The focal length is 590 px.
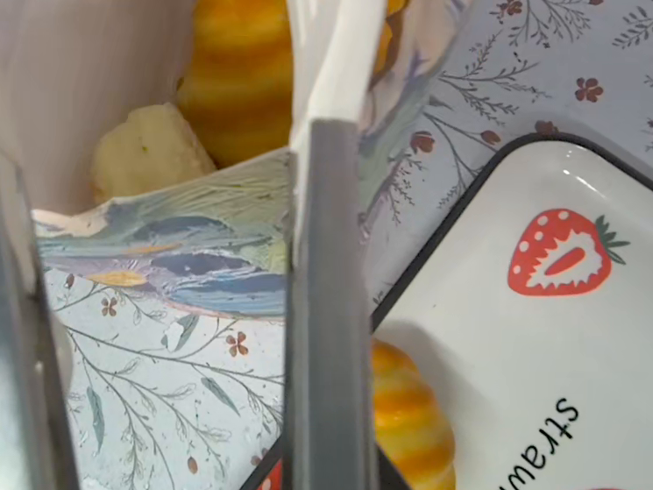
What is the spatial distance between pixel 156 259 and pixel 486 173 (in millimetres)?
245

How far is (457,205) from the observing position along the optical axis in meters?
0.386

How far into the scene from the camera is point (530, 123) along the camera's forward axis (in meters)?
0.413

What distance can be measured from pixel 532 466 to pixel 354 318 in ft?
1.083

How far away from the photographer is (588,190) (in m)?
0.400

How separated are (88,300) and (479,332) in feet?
0.786

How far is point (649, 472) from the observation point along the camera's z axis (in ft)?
1.238

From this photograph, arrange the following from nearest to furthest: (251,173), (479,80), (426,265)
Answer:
(251,173)
(426,265)
(479,80)

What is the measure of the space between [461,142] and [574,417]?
6.11 inches

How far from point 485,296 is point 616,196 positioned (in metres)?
0.096

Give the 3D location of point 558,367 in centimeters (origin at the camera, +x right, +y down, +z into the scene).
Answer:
(12.1, 5.8, 38.3)

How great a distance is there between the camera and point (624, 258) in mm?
395

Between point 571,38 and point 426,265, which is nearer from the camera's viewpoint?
point 426,265

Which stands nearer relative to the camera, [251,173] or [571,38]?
[251,173]

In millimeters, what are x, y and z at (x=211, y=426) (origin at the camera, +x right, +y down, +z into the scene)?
(-72, 100, 372)

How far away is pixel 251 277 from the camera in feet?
0.783

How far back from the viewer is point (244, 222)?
16.7 centimetres

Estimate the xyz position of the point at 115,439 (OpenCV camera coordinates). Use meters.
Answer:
(-0.131, 0.111, 0.367)

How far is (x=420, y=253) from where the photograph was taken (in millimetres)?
382

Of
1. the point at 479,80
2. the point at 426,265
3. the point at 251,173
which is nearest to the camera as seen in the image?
the point at 251,173

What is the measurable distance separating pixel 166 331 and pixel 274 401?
77 mm

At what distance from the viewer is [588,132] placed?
16.25 inches
